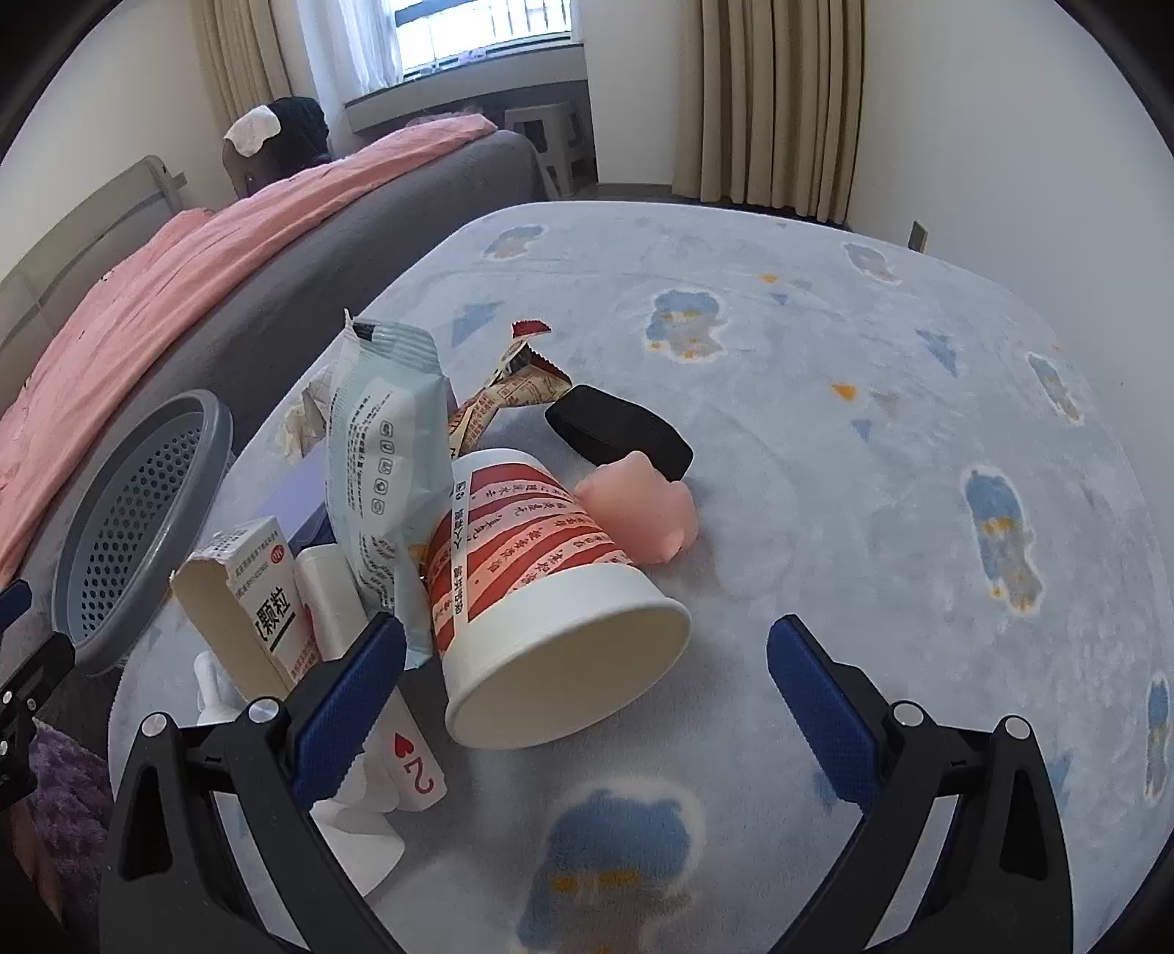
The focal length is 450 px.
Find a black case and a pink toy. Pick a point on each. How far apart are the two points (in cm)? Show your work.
Black case: at (617, 434), depth ≈ 17.2 cm
Pink toy: at (646, 514), depth ≈ 14.8 cm
Gap in the image plane ≈ 3.1 cm
Depth gap = 17.2 - 14.8 = 2.4 cm
Straight-line distance = √(gap in the image plane² + depth gap²) = √(3.1² + 2.4²) = 3.9 cm
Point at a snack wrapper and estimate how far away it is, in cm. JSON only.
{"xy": [514, 390], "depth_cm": 19.5}
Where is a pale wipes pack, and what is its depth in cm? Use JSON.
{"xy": [389, 470], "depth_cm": 10.1}
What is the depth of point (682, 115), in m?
1.219
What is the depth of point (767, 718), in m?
0.132
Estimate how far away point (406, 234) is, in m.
0.600
